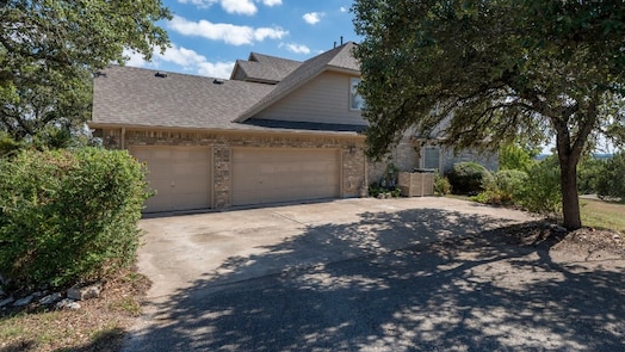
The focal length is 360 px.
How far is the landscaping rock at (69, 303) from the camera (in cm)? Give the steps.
Edges: (56, 303), (81, 305)
Actual span ≈ 32.6 cm
Span in the image = √((81 − 56)² + (305 − 303)²) = 25 px
Depth = focal length × actual span ÷ span in the image = 360 × 32.6 ÷ 25 = 469.4 cm
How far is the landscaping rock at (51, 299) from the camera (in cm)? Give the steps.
Edges: (38, 303), (61, 295)
Actual span ≈ 32.7 cm
Span in the image = √((61 − 38)² + (303 − 295)²) = 24 px
Depth = focal length × actual span ÷ span in the image = 360 × 32.7 ÷ 24 = 490.5 cm
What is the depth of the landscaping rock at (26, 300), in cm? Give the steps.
Edges: (13, 306), (40, 294)
Actual span ≈ 39.4 cm
Span in the image = √((40 − 13)² + (306 − 294)²) = 30 px
Depth = focal length × actual span ÷ span in the image = 360 × 39.4 ÷ 30 = 472.8 cm
